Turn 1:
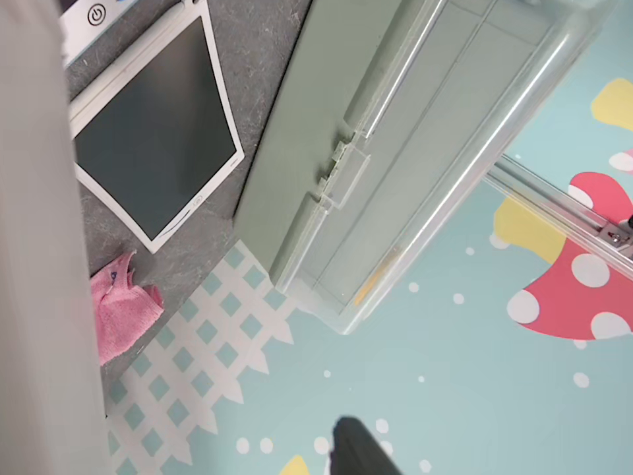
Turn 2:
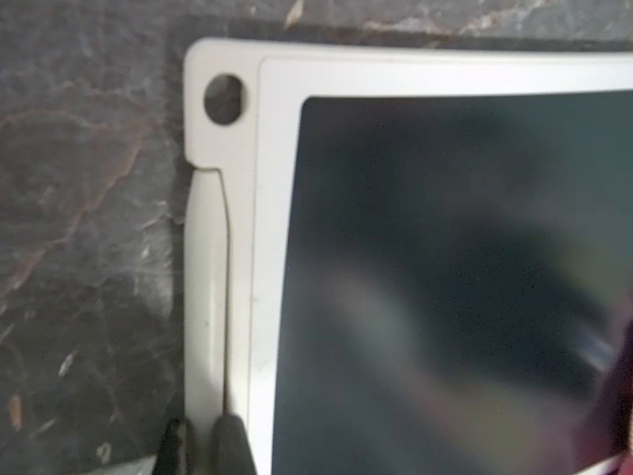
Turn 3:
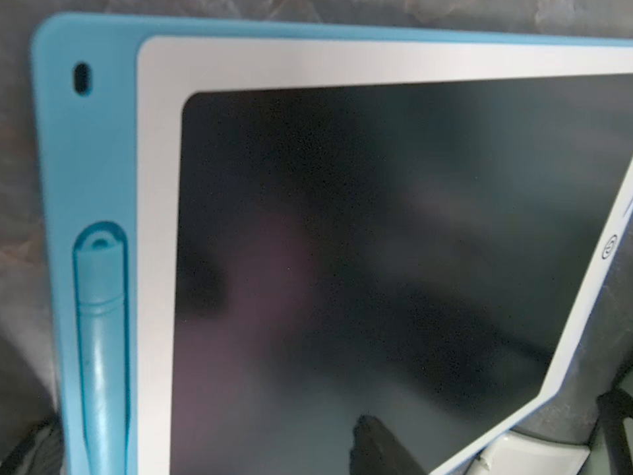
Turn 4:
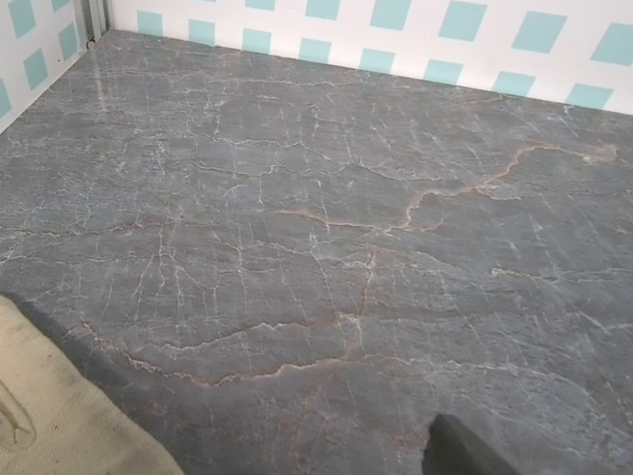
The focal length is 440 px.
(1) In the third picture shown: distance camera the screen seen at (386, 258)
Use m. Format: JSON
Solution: {"estimate_m": 0.136}
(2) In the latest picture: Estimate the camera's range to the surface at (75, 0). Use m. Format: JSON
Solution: {"estimate_m": 0.431}
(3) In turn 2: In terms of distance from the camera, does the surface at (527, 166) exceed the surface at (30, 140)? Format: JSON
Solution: {"estimate": true}
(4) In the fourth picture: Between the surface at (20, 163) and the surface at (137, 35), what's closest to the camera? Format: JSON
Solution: {"estimate": "surface at (20, 163)"}
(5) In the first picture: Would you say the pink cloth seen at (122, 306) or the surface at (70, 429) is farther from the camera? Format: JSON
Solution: {"estimate": "pink cloth seen at (122, 306)"}
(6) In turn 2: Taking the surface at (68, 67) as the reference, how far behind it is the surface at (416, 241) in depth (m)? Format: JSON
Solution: {"estimate_m": 0.051}
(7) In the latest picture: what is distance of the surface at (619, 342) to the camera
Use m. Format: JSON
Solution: {"estimate_m": 0.295}
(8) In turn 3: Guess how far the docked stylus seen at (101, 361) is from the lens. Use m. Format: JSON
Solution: {"estimate_m": 0.082}
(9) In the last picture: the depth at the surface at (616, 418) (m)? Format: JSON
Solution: {"estimate_m": 0.262}
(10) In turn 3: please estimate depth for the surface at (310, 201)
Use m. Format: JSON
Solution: {"estimate_m": 0.105}
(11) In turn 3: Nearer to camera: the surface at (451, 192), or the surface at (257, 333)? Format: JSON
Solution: {"estimate": "surface at (257, 333)"}
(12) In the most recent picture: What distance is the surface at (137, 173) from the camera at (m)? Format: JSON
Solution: {"estimate_m": 0.325}
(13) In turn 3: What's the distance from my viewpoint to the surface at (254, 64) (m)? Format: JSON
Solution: {"estimate_m": 0.080}
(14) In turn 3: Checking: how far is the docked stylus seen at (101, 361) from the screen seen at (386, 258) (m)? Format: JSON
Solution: {"estimate_m": 0.083}
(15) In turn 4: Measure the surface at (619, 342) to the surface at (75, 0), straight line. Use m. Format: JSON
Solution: {"estimate_m": 0.535}
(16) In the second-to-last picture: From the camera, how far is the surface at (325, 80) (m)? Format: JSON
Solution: {"estimate_m": 0.094}
